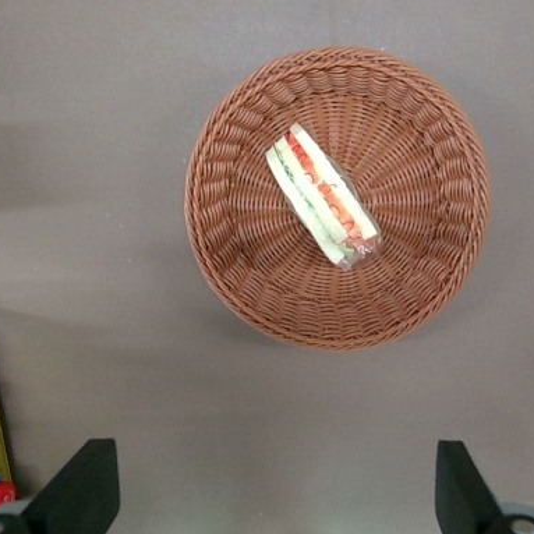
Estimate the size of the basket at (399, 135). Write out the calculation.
Actual size ≈ 28.9 cm
Edge pixels: (186, 198), (488, 198)
Apparent size = 488 - 186 = 302 px
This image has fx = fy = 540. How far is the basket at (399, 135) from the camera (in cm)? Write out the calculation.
Distance from the camera = focal length * actual size / apparent size = 540 * 28.9 / 302 = 51.7 cm
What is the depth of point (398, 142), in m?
0.544
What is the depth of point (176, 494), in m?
0.671
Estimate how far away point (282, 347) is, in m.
0.619
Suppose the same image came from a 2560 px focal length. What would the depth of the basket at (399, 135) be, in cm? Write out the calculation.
Distance from the camera = focal length * actual size / apparent size = 2560 * 28.9 / 302 = 245.0 cm
